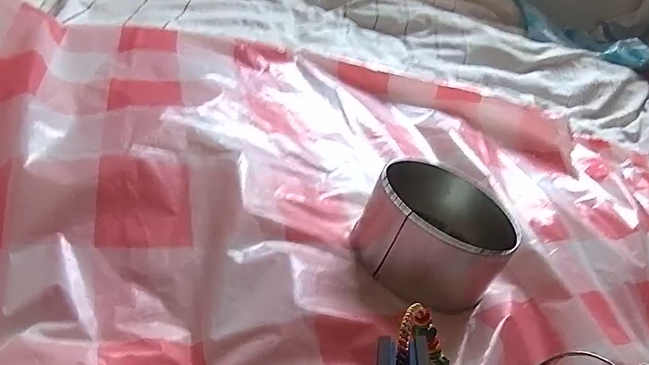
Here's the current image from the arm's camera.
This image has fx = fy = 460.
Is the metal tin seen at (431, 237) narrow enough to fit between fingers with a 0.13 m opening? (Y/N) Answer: Y
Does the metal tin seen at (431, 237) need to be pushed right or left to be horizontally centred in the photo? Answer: left
